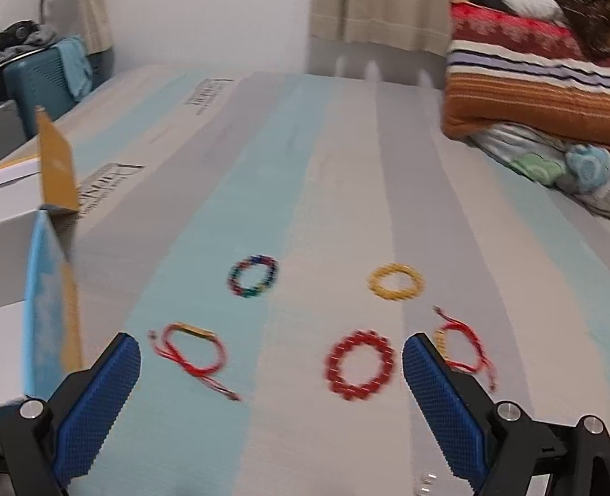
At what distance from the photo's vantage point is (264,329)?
351 millimetres

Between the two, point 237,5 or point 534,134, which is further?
point 237,5

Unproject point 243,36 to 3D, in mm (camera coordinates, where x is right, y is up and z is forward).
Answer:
(-212, 777, 1076)

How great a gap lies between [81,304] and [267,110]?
0.723 metres

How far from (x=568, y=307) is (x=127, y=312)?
1.940 feet

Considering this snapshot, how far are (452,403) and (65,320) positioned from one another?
344mm

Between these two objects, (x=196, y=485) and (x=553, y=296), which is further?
(x=553, y=296)

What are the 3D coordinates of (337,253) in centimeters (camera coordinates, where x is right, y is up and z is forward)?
(4.3, -0.8, 45.7)

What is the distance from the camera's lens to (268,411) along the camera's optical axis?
0.927ft

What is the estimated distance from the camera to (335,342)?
13.56 inches

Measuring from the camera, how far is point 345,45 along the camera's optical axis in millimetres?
1082

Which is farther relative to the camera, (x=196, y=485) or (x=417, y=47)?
(x=417, y=47)

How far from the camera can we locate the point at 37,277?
228 mm

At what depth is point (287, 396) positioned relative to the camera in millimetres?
295

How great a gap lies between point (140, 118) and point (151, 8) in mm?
599

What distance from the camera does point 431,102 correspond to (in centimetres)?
100.6

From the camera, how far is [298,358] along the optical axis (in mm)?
327

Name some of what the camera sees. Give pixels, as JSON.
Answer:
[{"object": "pillow", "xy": [563, 104]}]
